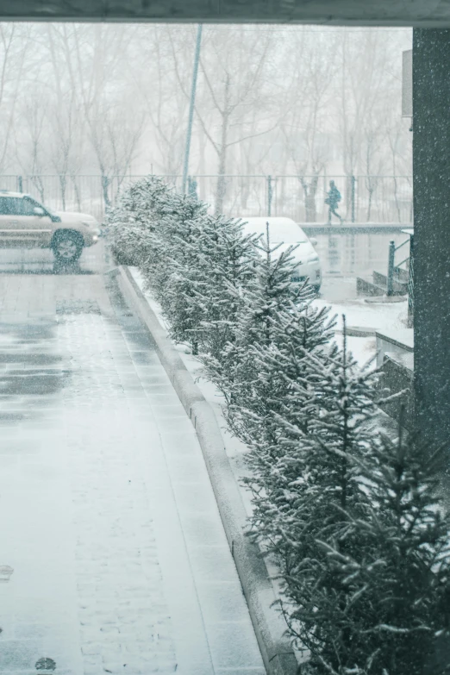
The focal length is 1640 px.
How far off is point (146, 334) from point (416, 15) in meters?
13.8

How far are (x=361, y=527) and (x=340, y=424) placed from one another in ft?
4.44

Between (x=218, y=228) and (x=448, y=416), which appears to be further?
(x=218, y=228)

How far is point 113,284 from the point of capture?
3189 cm

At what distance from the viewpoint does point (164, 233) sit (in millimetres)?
24281

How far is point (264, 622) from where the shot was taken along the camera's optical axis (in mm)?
8189

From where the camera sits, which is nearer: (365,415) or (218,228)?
(365,415)

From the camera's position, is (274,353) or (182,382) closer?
(274,353)

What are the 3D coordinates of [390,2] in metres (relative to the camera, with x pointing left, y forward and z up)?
(-0.91, 8.97, 1.83)

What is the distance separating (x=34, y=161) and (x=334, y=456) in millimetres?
67104

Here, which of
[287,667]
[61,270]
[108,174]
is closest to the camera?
[287,667]

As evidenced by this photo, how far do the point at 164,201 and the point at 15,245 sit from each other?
41.9 ft

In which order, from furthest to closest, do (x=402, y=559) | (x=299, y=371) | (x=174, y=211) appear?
(x=174, y=211)
(x=299, y=371)
(x=402, y=559)

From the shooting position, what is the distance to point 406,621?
5718 millimetres

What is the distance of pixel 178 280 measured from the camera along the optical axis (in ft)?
59.6

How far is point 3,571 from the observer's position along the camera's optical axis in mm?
9736

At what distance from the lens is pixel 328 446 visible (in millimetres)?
7039

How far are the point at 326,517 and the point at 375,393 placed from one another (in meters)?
0.72

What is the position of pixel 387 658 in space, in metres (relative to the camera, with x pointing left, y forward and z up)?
(-0.58, 5.89, -1.15)

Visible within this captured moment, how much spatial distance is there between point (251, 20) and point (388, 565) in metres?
4.20

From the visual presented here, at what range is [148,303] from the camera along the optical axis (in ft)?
83.1

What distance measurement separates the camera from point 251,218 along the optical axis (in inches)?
1272

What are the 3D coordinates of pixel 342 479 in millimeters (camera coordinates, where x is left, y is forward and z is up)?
(-515, 7172, -622)
